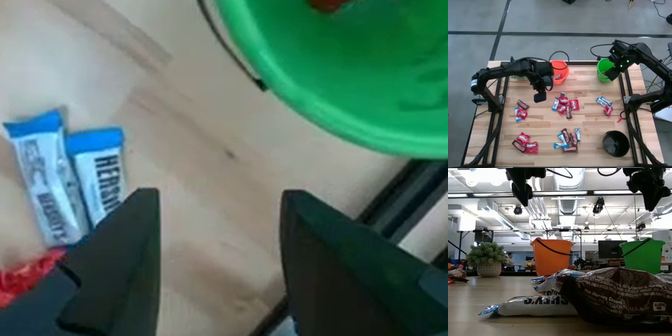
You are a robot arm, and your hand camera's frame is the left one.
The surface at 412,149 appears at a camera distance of 21.5 centimeters.
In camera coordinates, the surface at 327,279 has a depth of 8.4 centimeters.
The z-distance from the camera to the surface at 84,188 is 33.6 centimeters.
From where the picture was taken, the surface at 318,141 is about 35.1 centimeters away.
